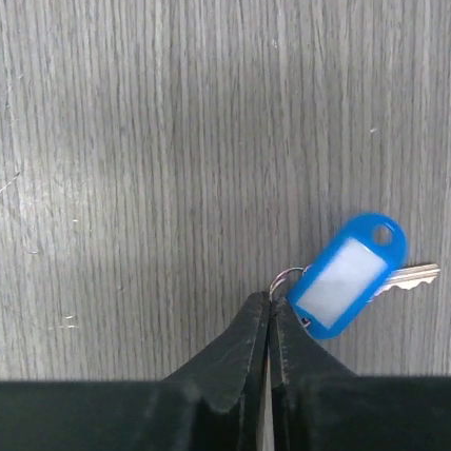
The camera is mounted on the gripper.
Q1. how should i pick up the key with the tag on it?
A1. grip the plastic tag gently by its sides

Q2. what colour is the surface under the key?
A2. greyish brown

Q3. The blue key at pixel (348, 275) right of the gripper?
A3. yes

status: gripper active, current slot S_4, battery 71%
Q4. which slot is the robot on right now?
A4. it's on slot S_4.

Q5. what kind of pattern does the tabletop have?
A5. it has a streaky wood grain running up and down the photo.

